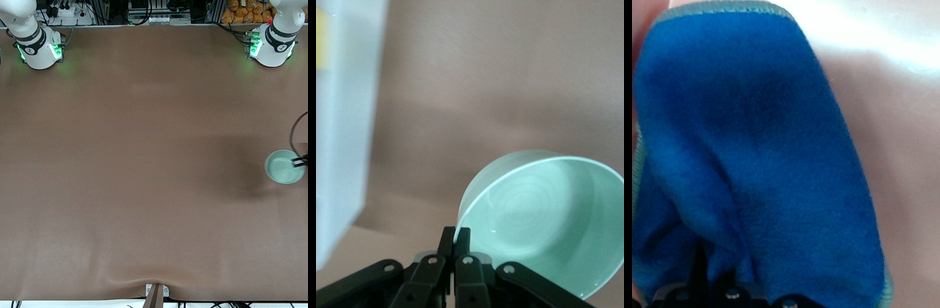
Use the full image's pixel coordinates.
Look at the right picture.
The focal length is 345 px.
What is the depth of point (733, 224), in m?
0.133
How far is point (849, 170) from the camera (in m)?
0.135
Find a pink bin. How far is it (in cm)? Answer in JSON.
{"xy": [915, 33], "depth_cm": 13.5}
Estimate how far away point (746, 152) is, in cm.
13.6
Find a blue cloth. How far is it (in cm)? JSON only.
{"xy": [755, 167], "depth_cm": 13.6}
